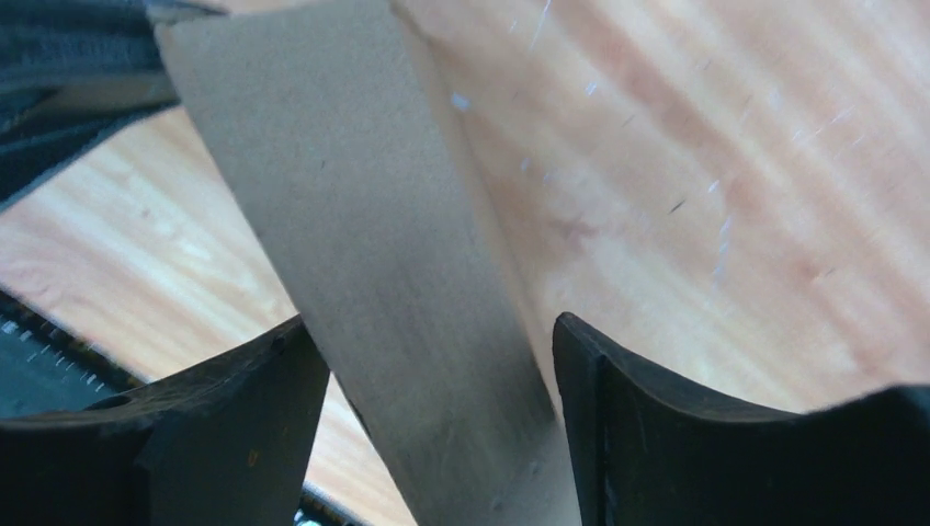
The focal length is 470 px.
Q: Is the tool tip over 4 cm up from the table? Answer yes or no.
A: Yes
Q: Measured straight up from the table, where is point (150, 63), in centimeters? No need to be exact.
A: 12 cm
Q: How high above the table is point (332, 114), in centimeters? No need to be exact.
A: 11 cm
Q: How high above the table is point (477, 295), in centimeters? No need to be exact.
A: 10 cm
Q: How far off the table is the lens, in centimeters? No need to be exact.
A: 21 cm
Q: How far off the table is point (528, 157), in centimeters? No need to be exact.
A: 0 cm
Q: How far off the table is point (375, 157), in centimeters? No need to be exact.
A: 11 cm
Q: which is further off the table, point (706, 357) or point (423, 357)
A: Point (423, 357)
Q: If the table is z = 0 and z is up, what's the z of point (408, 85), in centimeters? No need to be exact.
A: 10 cm
